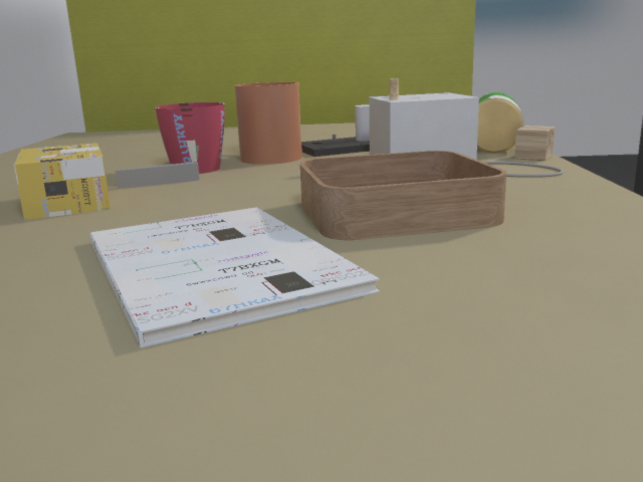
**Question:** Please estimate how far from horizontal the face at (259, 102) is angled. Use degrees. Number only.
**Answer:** 90

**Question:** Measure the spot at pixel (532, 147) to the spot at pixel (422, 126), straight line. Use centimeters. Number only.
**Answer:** 14.4

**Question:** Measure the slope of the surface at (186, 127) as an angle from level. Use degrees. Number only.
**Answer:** 83

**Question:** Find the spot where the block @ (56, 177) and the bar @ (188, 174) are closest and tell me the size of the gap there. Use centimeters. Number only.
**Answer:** 1.5

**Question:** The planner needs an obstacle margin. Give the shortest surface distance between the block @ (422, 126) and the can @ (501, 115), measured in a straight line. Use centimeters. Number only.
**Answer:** 1.2

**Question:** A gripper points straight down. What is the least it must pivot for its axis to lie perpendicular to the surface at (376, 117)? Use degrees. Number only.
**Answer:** 90

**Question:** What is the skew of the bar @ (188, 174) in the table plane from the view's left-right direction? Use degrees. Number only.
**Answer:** 20

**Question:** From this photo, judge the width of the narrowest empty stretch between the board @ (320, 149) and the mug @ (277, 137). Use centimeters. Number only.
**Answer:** 1.3

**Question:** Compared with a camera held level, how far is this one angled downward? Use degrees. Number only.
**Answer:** 17

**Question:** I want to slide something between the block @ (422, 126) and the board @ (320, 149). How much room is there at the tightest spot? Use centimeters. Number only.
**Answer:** 3.4

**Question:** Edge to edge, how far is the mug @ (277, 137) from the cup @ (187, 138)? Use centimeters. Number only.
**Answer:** 2.7

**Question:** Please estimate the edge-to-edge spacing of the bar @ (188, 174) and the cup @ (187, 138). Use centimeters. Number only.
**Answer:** 2.8

